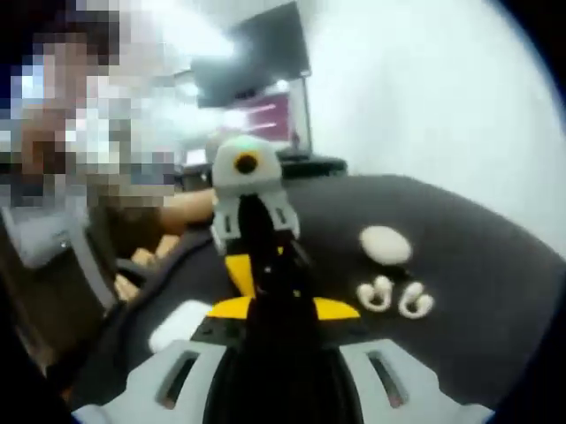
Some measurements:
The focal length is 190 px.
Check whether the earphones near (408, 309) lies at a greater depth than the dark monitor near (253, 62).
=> nope
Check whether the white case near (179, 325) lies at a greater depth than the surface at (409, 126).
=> nope
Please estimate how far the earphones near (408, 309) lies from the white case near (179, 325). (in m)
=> Approximately 0.171 metres.
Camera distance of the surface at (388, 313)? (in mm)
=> 114 millimetres or so.
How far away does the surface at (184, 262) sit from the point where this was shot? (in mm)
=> About 208 millimetres.
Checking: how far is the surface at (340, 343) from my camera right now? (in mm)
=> 57 millimetres.
